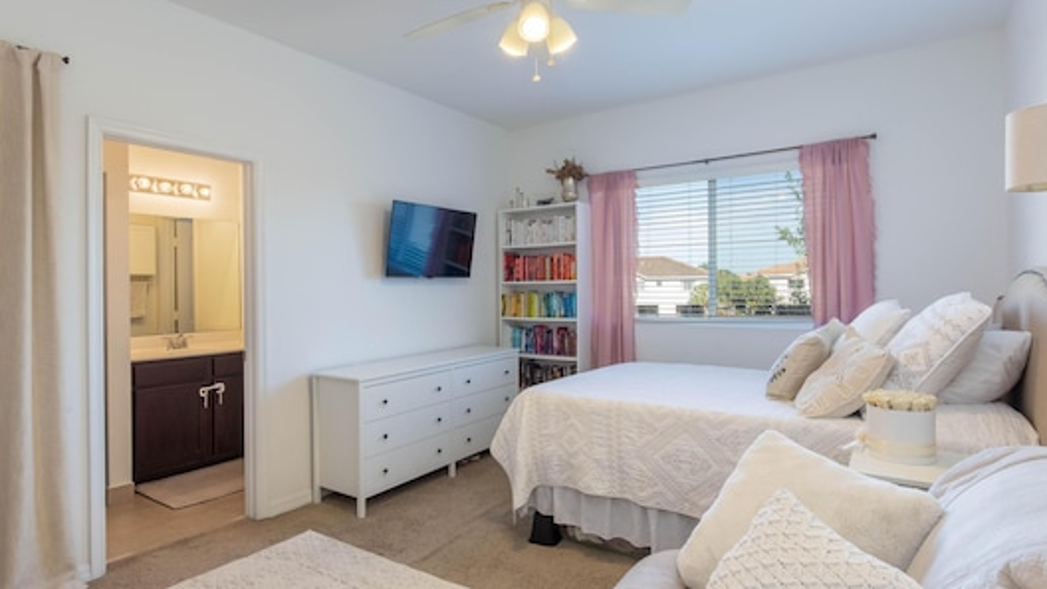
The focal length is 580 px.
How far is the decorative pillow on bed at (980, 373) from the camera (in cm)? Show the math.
Endpoints: (940, 402), (1030, 333)
Actual span ~ 44.3 cm
Span in the image = sqrt((1030 - 940)**2 + (402 - 333)**2) = 113 px
Distance = focal length * actual span / span in the image = 580 * 44.3 / 113 = 227.4 cm
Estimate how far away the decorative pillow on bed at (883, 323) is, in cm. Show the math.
Endpoints: (897, 300), (863, 339)
Actual span ~ 24.4 cm
Span in the image = sqrt((897 - 863)**2 + (339 - 300)**2) = 52 px
Distance = focal length * actual span / span in the image = 580 * 24.4 / 52 = 272.2 cm
